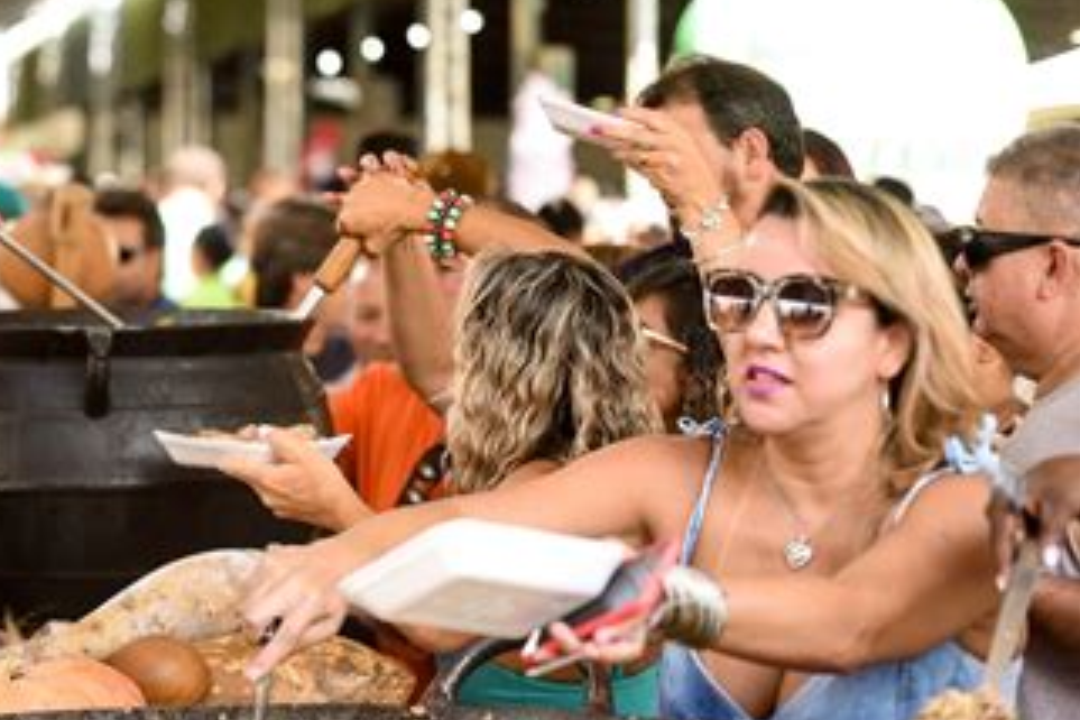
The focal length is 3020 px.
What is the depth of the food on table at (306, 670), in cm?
416.0
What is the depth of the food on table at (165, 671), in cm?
413.7
